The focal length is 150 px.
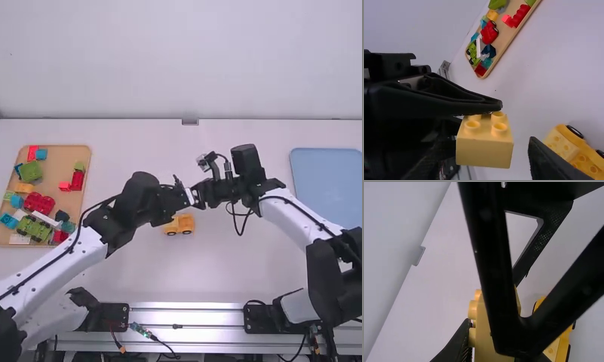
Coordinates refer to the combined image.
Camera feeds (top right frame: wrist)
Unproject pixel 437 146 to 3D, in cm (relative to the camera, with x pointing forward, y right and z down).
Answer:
(7.7, -2.5, 2.9)

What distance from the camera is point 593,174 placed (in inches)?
7.09

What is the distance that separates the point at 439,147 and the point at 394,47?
785 millimetres

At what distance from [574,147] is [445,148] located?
184mm

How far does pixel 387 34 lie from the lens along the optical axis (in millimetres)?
664

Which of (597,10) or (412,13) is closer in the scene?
(597,10)

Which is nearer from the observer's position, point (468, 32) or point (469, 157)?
point (469, 157)

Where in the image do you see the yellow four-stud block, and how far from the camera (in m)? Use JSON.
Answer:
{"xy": [484, 153], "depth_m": 0.084}

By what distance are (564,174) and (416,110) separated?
85 mm

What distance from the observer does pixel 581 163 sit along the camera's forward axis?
193 millimetres

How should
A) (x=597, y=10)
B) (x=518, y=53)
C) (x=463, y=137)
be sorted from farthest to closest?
(x=518, y=53), (x=597, y=10), (x=463, y=137)

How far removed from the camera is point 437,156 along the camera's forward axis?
0.232ft

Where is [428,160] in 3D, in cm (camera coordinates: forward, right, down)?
(6.7, -2.6, 3.1)

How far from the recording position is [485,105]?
0.323 ft

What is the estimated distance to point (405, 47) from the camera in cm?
71.4

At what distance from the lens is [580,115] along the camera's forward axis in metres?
0.23

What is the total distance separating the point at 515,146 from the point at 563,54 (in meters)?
0.21

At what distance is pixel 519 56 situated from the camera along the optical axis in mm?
392
